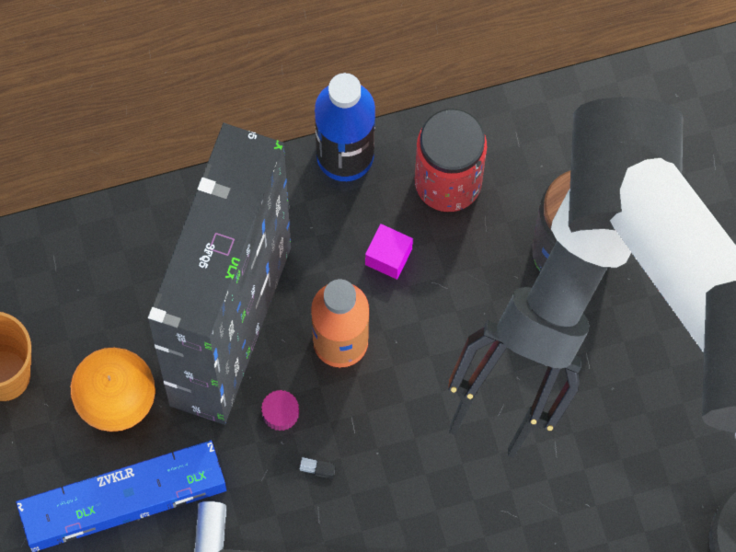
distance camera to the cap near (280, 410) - 2.73 m
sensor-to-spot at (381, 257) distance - 2.76 m
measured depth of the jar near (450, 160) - 2.69 m
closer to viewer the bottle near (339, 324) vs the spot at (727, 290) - the spot at (727, 290)
